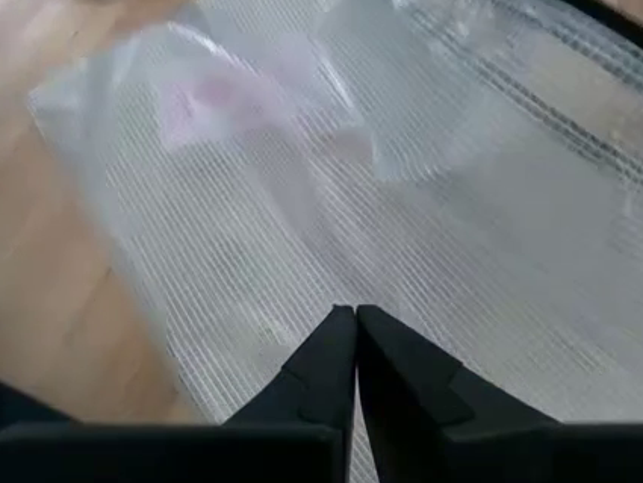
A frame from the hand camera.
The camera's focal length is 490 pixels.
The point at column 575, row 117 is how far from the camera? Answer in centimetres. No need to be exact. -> Maybe 27 cm.
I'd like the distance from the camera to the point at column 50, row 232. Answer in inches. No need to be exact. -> The depth is 9 in.
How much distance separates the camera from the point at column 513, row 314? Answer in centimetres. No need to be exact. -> Estimated at 21 cm.
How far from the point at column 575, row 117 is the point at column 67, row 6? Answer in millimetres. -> That's roughly 333 mm.
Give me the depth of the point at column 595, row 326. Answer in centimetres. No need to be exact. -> Depth: 21 cm.
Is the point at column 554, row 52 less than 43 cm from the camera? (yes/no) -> yes
